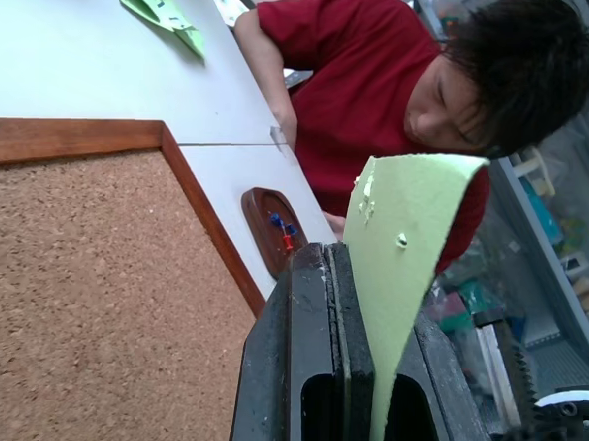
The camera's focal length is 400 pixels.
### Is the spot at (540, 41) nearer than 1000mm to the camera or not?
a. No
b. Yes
b

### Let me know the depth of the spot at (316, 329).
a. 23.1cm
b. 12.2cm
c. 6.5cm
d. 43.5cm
c

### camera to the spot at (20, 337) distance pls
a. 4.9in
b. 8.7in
a

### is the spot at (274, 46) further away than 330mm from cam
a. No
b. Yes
b

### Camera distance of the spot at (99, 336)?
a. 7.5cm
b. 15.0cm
b

